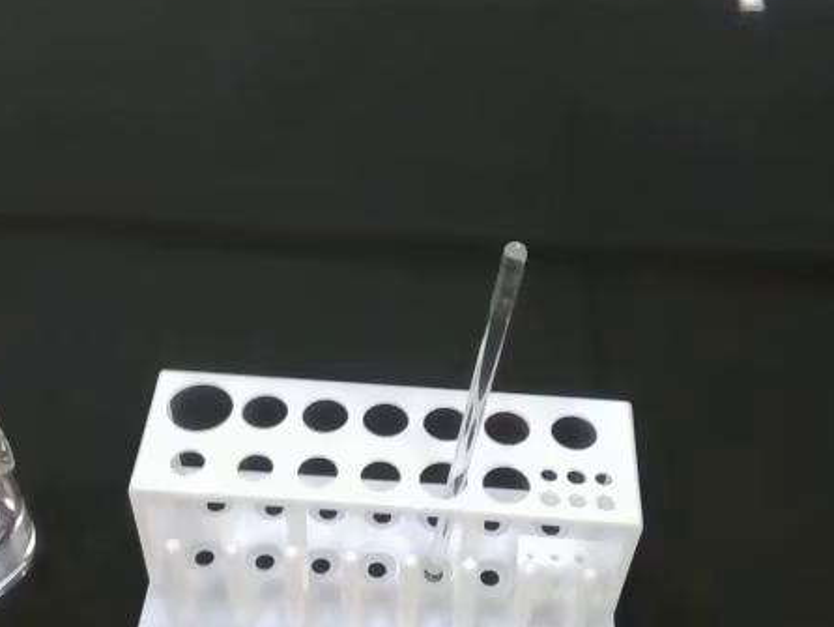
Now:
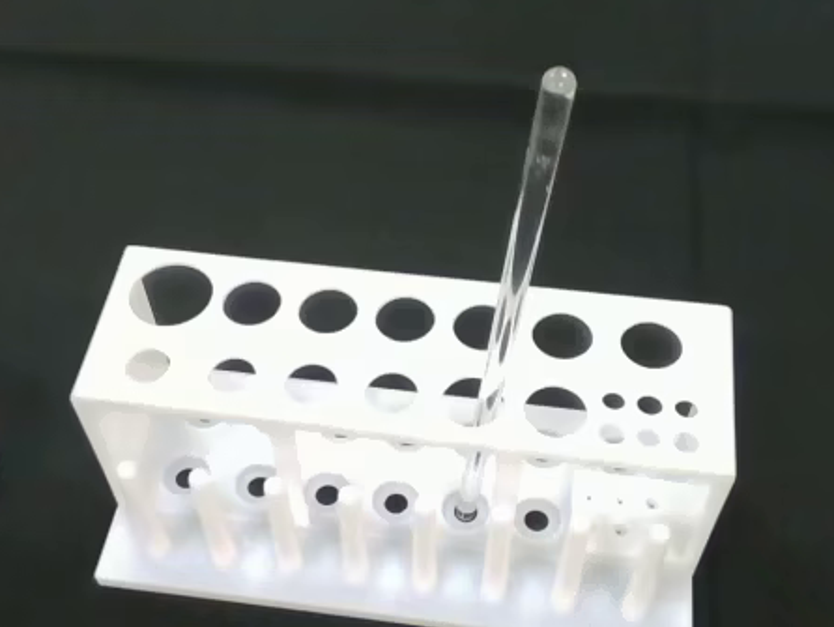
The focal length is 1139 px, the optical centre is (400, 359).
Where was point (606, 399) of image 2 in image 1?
[543, 474]
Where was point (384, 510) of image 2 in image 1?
[368, 575]
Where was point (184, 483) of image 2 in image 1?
[205, 561]
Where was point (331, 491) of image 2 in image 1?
[324, 562]
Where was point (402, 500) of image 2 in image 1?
[382, 567]
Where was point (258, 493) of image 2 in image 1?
[267, 566]
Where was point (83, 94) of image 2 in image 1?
[87, 246]
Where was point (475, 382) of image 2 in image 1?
[445, 466]
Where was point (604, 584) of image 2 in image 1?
[547, 625]
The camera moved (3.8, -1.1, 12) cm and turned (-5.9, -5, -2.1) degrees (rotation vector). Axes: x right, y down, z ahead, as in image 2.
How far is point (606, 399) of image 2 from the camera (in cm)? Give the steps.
In image 1: (543, 474)
Lens distortion: small
Corrected for the turn = (543, 474) rotated by (5.9, 5, 2.1) degrees = (642, 364)
Parallax in x = 642 - 606 = 36 px
Pixels from centre = 642 - 400 = 242 px
Depth = (focal length * move right - pixels from centre * move ahead) / parallax = (1139 * 3.8 - 242 * 12) / 36 = (4328.2 - 2904) / 36 = 1424.2 / 36 = 39.6 cm
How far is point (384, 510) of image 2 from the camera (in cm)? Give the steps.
In image 1: (368, 575)
Lens distortion: small
Corrected for the turn = (368, 575) rotated by (5.9, 5, 2.1) degrees = (462, 456)
Parallax in x = 462 - 384 = 78 px
Pixels from centre = 462 - 400 = 62 px
Depth = (focal length * move right - pixels from centre * move ahead) / parallax = (1139 * 3.8 - 62 * 12) / 78 = (4328.2 - 744) / 78 = 3584.2 / 78 = 46.0 cm
